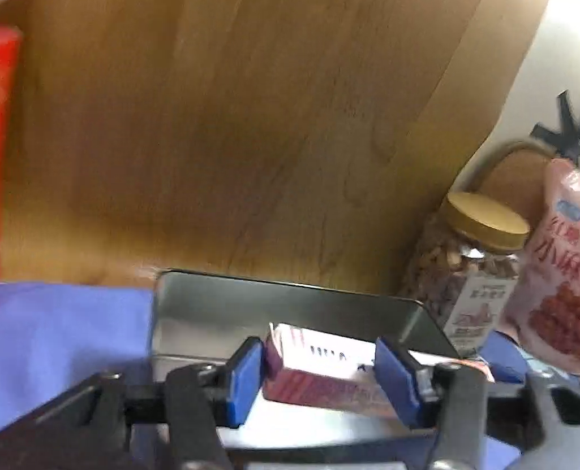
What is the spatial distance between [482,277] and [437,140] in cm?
13.3

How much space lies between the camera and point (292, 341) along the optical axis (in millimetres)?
136

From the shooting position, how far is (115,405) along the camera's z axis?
7.8 cm

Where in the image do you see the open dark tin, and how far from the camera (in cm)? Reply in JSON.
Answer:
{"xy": [293, 312], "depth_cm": 28.6}

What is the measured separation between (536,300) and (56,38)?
0.534 m

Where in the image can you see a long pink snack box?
(322, 371)

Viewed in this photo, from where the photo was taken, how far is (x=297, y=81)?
0.985ft

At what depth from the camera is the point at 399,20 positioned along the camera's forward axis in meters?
0.282

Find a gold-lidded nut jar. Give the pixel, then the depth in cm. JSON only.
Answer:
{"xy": [469, 278], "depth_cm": 34.7}

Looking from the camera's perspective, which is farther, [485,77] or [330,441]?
[485,77]

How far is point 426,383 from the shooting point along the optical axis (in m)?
0.097

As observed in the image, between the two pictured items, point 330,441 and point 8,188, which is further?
point 8,188

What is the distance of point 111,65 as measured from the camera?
259mm

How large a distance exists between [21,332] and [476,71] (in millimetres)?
417

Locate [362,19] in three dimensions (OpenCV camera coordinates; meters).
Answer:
(0.051, -0.159, 0.278)

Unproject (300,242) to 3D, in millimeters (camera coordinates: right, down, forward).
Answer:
(10, 7, 401)

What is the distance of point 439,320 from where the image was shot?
37.3cm

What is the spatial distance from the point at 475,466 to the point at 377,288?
407mm

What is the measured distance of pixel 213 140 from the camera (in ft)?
1.034

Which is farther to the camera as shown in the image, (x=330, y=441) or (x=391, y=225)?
(x=391, y=225)
